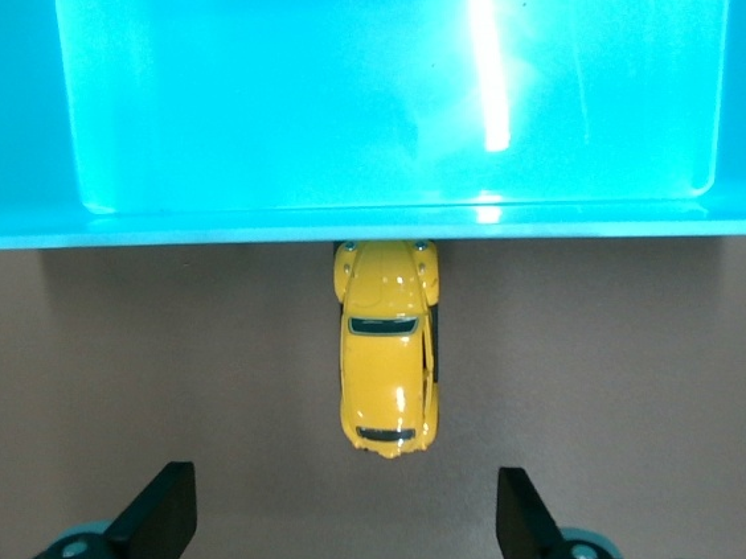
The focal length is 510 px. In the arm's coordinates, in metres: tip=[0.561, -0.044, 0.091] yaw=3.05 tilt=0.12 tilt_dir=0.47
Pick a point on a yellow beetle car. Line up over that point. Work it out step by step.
Yellow beetle car: at (389, 362)
Going straight down, the gripper lands at: (371, 420)
Error right in the image ≈ 0.009 m
Error up in the image ≈ 0.026 m
Image right, in the arm's axes = (cos(yaw), sin(yaw)) = (cos(3.05), sin(3.05)) = (-0.996, 0.091)
Image up, in the arm's axes = (-sin(yaw), cos(yaw)) = (-0.091, -0.996)
Move = error right × image right + error up × image up = 0.009 × (-0.996, 0.091) + 0.026 × (-0.091, -0.996) = (-0.011, -0.025) m
Target = tip + move = (0.561, -0.044) + (-0.011, -0.025) = (0.550, -0.069) m
Distance to move = √((-0.011)² + (-0.025)²) = 0.027 m
Lined up to begin with (within 0.02 m)? 0.027 ≥ 0.02, so no
